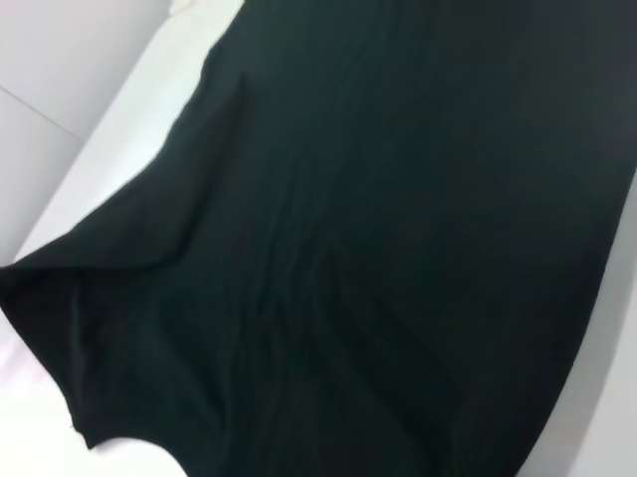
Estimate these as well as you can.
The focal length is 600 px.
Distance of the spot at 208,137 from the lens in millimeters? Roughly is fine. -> 536mm, roughly.
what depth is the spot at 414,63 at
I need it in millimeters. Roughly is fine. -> It's about 388mm away.
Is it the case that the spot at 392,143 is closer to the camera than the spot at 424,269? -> no
